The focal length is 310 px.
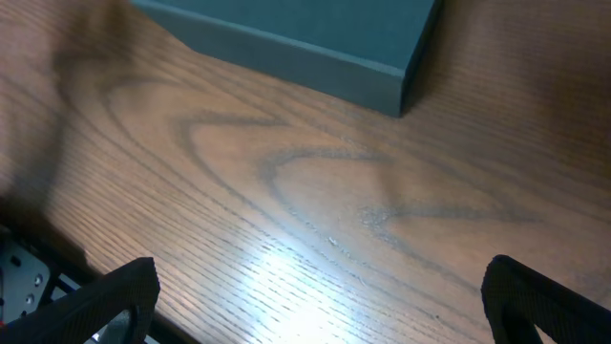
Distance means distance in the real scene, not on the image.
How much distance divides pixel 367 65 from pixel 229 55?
14.0cm

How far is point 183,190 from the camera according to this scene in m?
0.284

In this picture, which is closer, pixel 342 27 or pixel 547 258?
pixel 342 27

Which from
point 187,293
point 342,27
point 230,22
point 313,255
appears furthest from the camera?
point 187,293

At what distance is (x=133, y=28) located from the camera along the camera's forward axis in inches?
12.65

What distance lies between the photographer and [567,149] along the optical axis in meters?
0.207

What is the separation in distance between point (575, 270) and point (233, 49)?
28.2 cm

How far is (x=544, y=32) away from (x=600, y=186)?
11.2cm

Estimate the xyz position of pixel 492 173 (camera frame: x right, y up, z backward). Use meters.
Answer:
(0.134, -0.002, -0.218)

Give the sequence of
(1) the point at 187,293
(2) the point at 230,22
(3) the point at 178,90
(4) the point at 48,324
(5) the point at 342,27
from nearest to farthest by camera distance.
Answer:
(4) the point at 48,324 → (5) the point at 342,27 → (2) the point at 230,22 → (1) the point at 187,293 → (3) the point at 178,90

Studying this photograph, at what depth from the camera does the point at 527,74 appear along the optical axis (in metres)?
0.219

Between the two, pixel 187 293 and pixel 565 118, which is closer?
pixel 565 118

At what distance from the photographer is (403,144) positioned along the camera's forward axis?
0.236m

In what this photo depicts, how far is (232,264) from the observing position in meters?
0.263

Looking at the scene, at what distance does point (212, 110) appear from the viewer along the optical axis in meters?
0.285

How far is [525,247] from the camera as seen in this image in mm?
207

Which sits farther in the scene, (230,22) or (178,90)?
(178,90)

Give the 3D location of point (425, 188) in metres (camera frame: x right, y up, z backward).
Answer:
(0.091, -0.013, -0.229)

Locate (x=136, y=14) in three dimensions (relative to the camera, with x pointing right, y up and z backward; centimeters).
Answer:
(-17.5, 16.3, -32.2)

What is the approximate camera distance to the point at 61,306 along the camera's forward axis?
6.5cm

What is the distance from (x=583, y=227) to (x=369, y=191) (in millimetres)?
139

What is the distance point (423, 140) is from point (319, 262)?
4.83 inches

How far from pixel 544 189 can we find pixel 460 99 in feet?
0.273
